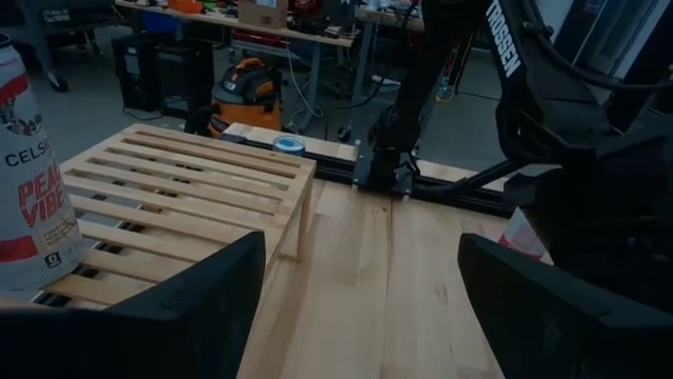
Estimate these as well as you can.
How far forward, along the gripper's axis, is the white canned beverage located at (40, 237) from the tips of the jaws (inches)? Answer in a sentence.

The remaining forward travel before the fingers are even with the white canned beverage located at (40, 237) is 3.7 in.

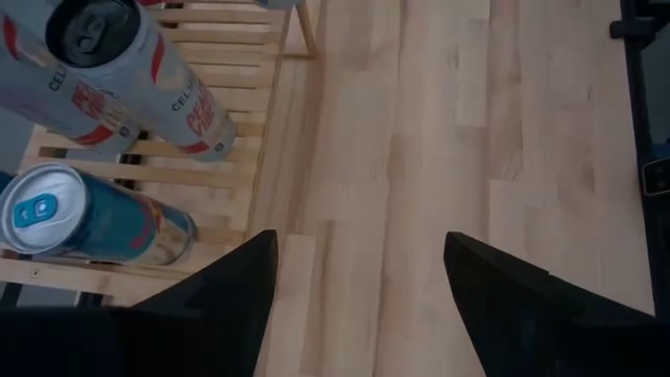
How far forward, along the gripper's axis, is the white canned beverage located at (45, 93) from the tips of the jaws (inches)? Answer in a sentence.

The remaining forward travel before the fingers are even with the white canned beverage located at (45, 93) is 6.0 in.

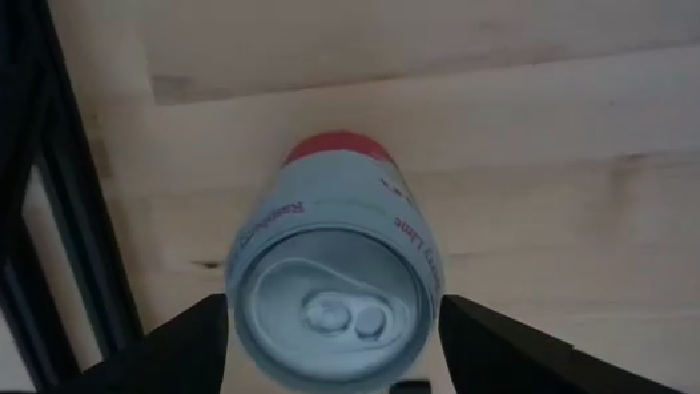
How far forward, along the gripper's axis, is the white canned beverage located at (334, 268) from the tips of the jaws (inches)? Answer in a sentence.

The remaining forward travel before the fingers are even with the white canned beverage located at (334, 268) is 0.2 in.

